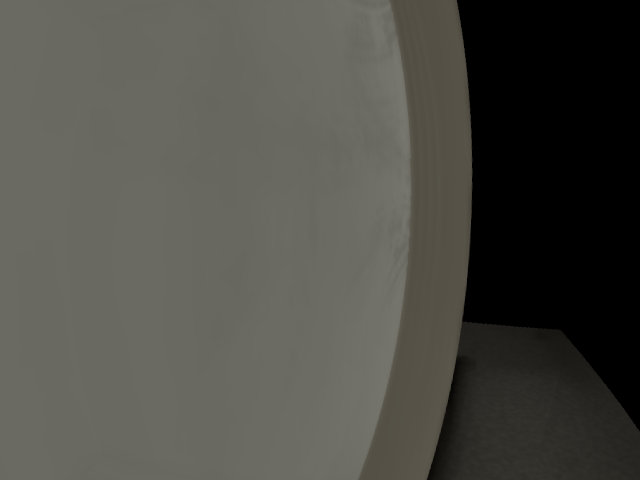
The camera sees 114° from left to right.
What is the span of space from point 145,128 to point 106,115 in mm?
27

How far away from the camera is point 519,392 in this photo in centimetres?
180.3

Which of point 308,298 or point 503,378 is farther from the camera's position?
point 503,378

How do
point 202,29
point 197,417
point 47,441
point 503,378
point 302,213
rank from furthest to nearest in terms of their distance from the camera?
1. point 503,378
2. point 302,213
3. point 197,417
4. point 202,29
5. point 47,441

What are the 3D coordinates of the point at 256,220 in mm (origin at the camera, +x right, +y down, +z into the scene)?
(-52, -16, 258)

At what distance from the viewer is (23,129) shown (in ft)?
0.31

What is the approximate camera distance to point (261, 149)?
25.6cm

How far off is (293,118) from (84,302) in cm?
24.1

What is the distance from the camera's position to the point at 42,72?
9.5 cm

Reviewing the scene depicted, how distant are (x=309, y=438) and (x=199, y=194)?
347 mm

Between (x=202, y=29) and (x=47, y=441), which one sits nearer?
(x=47, y=441)

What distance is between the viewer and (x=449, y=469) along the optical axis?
114.6 cm

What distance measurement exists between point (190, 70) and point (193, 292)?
0.15 m

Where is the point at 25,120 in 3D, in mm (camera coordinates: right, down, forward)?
(-132, -54, 94)

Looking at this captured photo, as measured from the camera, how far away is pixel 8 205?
3.63 inches

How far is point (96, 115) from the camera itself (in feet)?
0.42

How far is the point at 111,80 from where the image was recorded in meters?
0.13

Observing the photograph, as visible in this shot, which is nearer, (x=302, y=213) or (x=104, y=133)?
(x=104, y=133)

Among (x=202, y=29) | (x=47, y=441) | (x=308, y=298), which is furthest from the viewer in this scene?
(x=308, y=298)

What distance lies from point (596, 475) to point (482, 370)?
1433mm

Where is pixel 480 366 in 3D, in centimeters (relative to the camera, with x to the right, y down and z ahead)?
(135.0, 106.4, 232.6)

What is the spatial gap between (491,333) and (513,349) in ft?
1.78

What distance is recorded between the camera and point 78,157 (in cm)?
12.3
